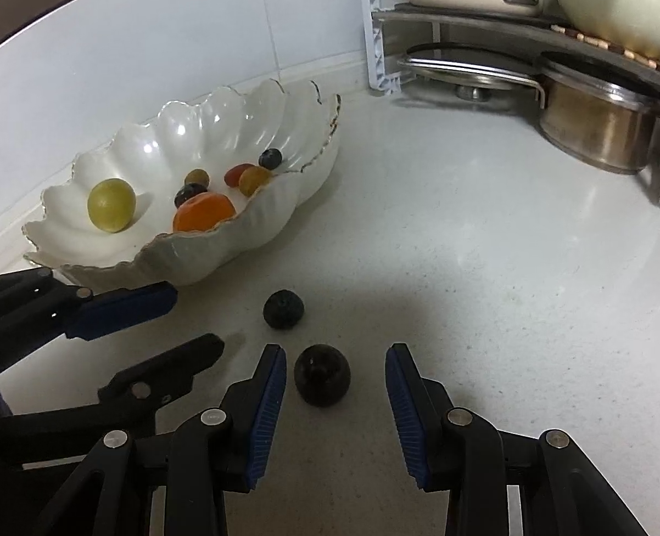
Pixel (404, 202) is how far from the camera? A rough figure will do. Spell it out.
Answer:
Twenty-five centimetres.
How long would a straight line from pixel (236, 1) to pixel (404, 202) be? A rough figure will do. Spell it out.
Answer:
Thirty-two centimetres.
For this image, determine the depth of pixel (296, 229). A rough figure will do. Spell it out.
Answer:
Twenty-five centimetres.
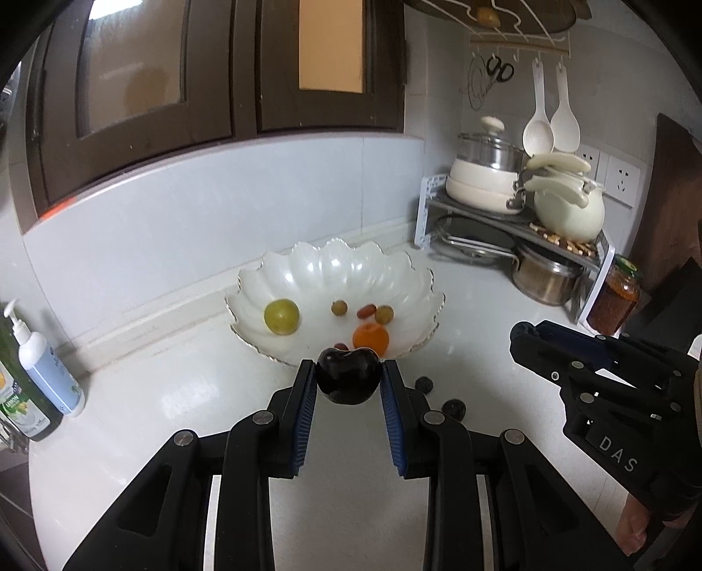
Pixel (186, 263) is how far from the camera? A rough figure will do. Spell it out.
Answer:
Thirty-five centimetres.
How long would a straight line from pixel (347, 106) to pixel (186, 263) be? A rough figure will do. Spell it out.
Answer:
Forty-two centimetres.
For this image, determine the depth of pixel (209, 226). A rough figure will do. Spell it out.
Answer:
Thirty-five centimetres.
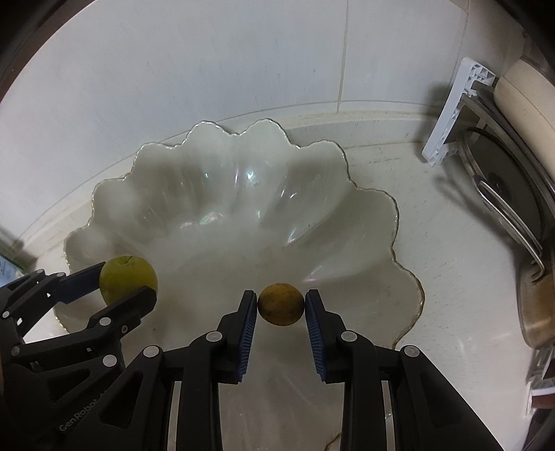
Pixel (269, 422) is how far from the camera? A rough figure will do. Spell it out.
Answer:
Thirteen centimetres.
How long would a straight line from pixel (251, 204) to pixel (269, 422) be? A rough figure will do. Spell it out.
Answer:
Nineteen centimetres.
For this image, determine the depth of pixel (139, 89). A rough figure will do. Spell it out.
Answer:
Thirteen centimetres.
